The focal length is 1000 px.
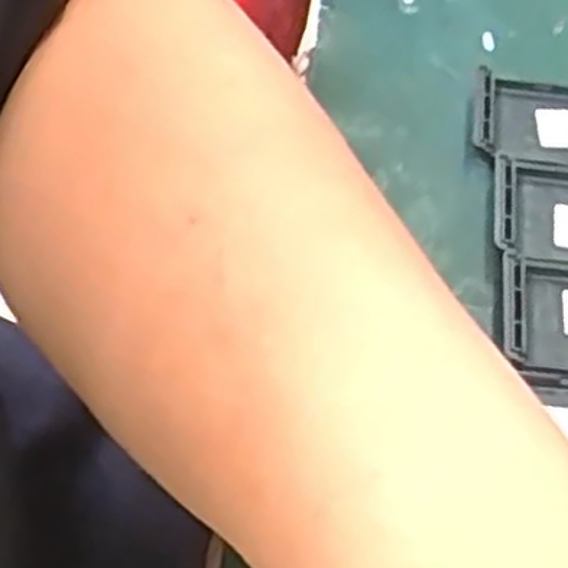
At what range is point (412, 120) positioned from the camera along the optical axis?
0.352 meters

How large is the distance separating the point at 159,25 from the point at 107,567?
21.6cm

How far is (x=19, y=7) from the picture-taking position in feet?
0.895

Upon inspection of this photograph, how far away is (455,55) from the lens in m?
0.364

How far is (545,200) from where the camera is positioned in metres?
0.324

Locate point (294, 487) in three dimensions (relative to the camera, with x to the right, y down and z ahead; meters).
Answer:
(0.002, 0.039, 0.192)

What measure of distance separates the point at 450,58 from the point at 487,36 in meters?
0.016

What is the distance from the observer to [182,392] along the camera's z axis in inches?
8.57

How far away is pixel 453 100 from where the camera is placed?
34.9 centimetres

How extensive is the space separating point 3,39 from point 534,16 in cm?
19.7

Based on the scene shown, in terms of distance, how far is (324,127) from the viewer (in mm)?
282

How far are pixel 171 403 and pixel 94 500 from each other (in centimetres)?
21.4

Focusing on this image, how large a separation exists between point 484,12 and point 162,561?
245 mm

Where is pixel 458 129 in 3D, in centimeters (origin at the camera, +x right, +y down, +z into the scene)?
(6.0, -5.3, 34.2)

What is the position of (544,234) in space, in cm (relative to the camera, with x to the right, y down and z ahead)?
(8.4, -1.6, 31.7)

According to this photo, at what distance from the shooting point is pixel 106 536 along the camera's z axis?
1.334 feet

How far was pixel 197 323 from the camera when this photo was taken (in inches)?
8.73
